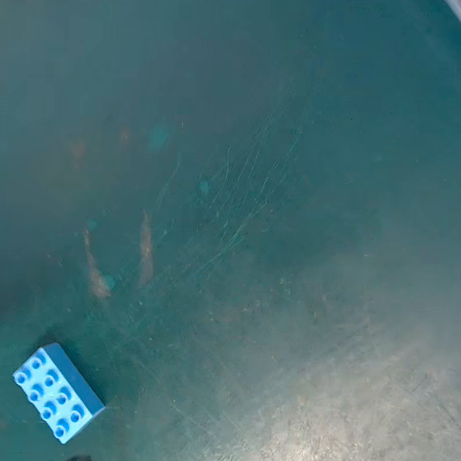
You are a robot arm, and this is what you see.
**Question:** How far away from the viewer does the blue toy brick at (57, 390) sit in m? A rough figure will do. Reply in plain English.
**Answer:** Roughly 0.30 m.

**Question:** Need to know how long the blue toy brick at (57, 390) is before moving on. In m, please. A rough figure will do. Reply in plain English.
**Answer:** It's 0.06 m long.

